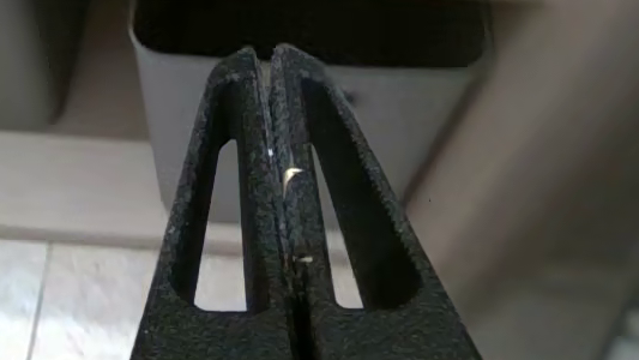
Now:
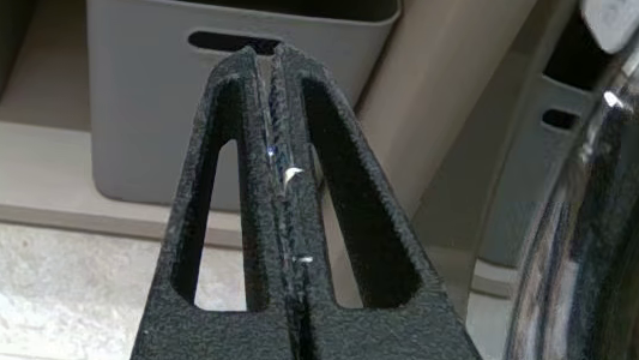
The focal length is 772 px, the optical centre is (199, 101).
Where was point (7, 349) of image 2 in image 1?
out of view
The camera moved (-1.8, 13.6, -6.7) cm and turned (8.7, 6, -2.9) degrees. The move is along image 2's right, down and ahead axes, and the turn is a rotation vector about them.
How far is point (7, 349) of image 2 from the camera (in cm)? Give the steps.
Same point in image 1: out of view, so can't triangulate
Estimated depth ≈ 76.5 cm
